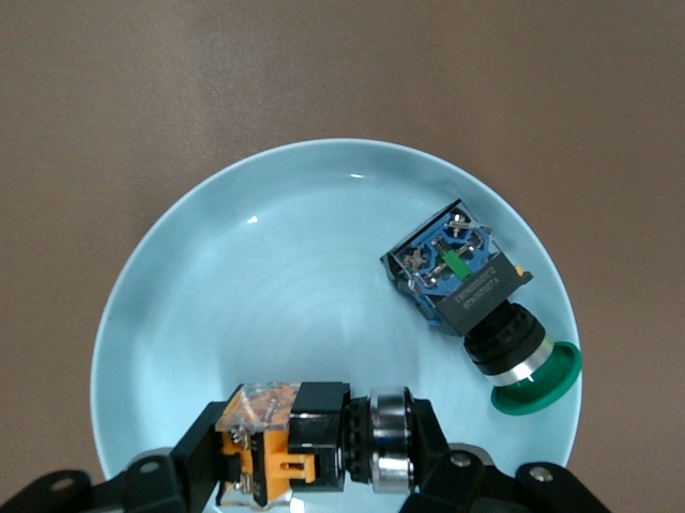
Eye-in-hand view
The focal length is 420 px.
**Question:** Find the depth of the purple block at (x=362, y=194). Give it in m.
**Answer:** Not found.

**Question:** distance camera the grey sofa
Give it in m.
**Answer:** Grey sofa not visible.

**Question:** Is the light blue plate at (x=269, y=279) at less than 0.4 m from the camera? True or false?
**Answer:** True.

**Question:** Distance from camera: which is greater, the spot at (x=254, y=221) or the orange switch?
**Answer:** The spot at (x=254, y=221).

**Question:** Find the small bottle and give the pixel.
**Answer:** No small bottle visible.

